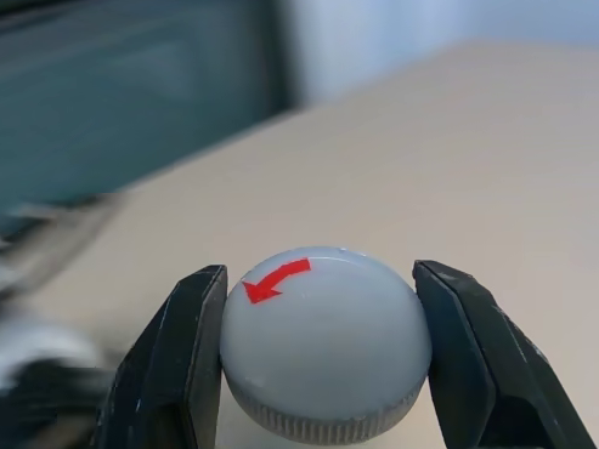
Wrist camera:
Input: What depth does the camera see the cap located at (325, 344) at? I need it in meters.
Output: 0.108
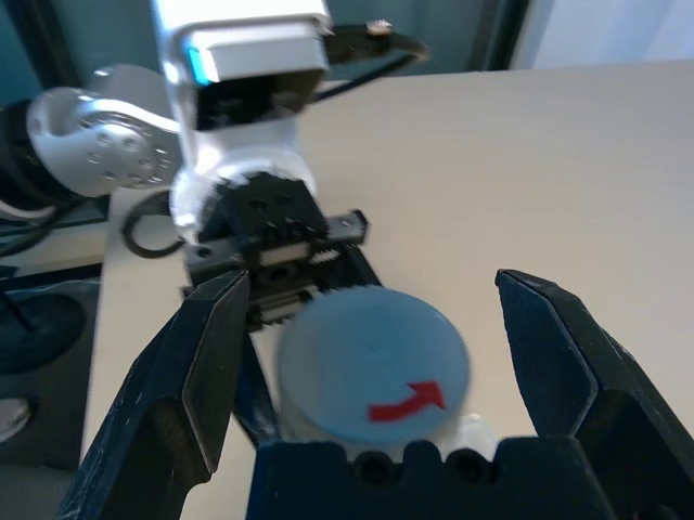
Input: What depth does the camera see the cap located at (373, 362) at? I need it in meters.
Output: 0.111
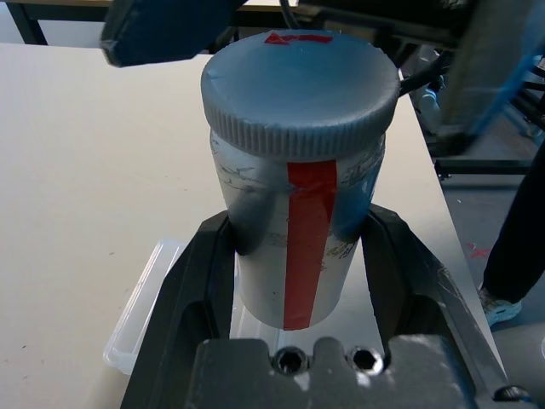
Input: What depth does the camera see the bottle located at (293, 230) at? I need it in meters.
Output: 0.091
